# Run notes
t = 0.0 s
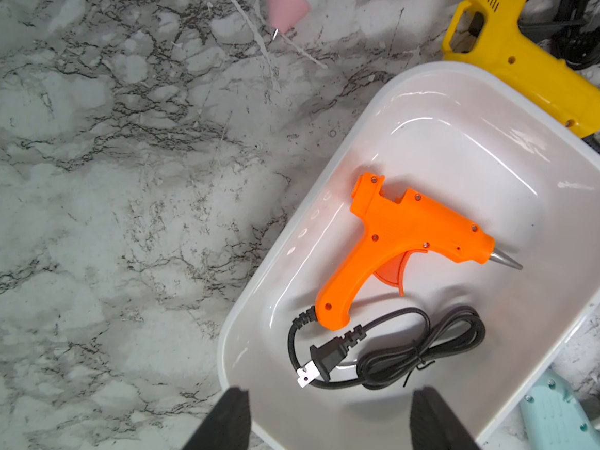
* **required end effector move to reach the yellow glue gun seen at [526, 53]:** 13cm to the right / 7cm up / 17cm forward
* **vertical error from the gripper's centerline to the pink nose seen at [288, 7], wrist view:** 10cm up
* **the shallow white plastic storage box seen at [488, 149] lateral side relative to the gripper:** Right
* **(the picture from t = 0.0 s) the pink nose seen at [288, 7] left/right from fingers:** 2cm to the left
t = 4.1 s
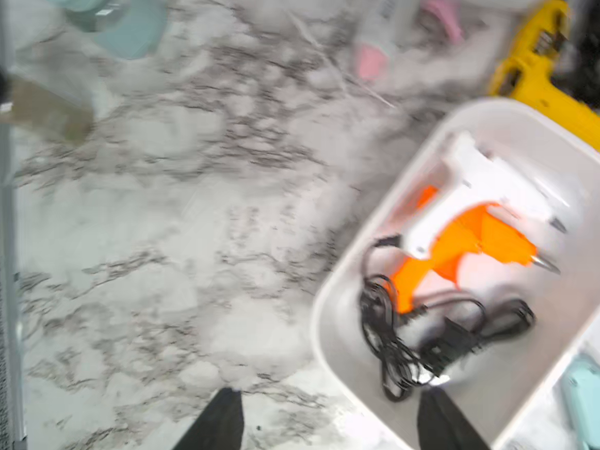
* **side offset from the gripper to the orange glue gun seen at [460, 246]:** 12cm to the right
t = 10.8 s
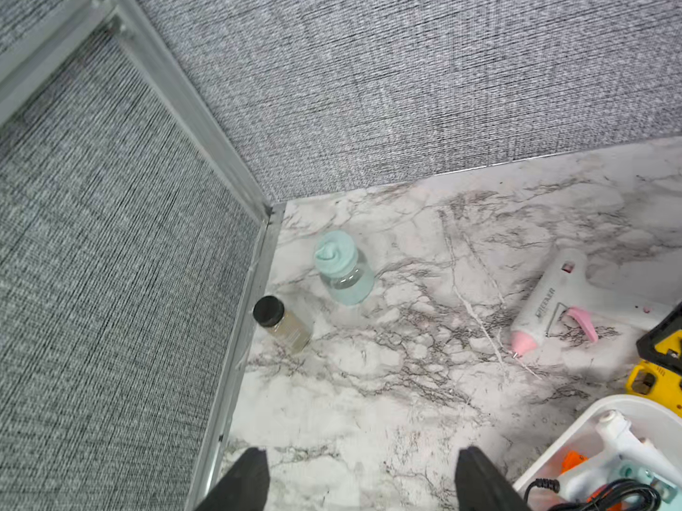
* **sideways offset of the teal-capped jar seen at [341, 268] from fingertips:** 2cm to the left
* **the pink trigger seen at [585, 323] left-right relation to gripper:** Right
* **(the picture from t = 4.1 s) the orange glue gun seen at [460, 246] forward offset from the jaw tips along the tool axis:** 19cm
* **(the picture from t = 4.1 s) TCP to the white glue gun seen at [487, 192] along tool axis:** 19cm
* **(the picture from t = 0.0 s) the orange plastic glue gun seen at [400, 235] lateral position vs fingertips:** 5cm to the right
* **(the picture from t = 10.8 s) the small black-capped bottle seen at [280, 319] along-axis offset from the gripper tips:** 31cm
